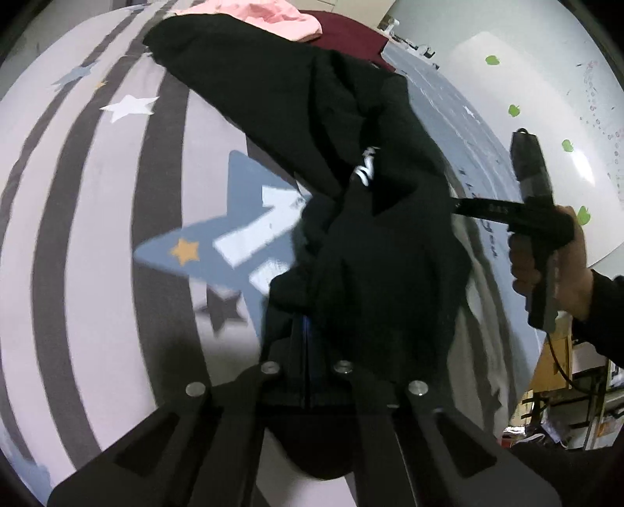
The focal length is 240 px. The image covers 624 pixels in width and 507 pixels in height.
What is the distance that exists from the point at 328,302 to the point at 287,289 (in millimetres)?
27

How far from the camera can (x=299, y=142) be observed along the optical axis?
19.9 centimetres

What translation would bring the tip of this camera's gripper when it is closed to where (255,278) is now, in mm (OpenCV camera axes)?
(-31, -20, 19)

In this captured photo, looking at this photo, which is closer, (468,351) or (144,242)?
(144,242)

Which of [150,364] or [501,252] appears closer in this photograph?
[150,364]

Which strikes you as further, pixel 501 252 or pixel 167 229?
pixel 501 252

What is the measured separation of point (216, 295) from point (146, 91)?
24.6 centimetres

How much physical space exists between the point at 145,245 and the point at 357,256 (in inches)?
5.34

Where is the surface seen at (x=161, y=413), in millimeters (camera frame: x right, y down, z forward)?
(-48, 53, 56)

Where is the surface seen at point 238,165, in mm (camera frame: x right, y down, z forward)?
(-53, -72, 178)

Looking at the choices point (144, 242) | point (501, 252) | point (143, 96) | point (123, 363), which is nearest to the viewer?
point (123, 363)

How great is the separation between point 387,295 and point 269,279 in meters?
0.074

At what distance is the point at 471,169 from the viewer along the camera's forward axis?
1.246 feet

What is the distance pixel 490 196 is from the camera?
1.233 ft

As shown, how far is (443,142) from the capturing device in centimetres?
36.7

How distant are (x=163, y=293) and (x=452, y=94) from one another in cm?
113.9

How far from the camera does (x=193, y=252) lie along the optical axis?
141mm

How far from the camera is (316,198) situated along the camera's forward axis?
0.612ft

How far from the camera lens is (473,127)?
0.577 metres

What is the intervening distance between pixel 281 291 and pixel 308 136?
14.4 centimetres

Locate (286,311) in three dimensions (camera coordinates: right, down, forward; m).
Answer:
(-0.011, 0.034, 0.141)

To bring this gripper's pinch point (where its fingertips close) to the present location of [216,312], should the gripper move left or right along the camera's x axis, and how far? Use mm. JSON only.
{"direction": "left", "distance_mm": 53}

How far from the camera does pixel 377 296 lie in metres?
0.133

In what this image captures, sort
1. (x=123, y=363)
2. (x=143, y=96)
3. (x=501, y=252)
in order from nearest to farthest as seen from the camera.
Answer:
(x=123, y=363) → (x=143, y=96) → (x=501, y=252)

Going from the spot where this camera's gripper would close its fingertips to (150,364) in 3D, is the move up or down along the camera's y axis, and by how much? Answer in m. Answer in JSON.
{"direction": "down", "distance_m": 0.029}

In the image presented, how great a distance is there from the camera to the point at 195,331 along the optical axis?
4.92 inches

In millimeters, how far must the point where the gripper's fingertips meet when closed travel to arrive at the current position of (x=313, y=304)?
9
